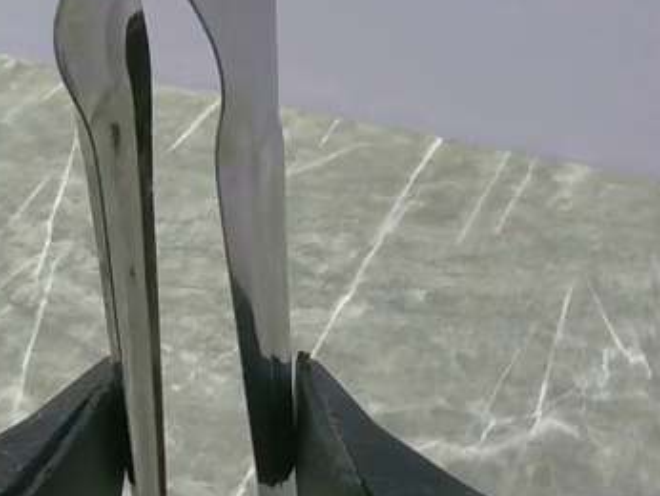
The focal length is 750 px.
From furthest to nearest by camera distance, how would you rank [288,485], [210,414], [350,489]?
[210,414] > [288,485] > [350,489]

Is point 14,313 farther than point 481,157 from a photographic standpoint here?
No

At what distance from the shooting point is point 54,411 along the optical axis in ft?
0.352

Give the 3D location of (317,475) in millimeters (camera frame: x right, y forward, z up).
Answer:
(-2, 102, -31)

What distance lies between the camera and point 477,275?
451 millimetres

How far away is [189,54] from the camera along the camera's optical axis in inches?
20.06

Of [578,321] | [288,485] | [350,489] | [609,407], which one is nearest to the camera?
[350,489]

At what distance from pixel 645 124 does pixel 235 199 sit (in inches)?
17.21

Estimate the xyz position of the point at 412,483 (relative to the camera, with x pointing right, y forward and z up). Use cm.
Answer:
(0.9, 8.6, -2.7)

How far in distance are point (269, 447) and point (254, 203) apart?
4.4 cm

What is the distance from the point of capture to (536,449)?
0.387m

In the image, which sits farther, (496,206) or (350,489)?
(496,206)

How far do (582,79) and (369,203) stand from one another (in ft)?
0.482

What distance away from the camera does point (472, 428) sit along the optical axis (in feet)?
1.277

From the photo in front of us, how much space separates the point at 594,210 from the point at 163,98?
292 millimetres

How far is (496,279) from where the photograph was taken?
0.451m

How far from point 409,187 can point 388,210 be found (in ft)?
0.081

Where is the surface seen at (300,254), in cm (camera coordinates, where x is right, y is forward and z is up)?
(-1.8, 44.4, -0.4)

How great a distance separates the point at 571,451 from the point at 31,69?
1.395ft

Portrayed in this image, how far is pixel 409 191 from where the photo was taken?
1.593 feet

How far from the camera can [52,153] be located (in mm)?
471

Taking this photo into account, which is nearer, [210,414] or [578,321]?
[210,414]

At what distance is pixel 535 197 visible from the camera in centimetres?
49.5
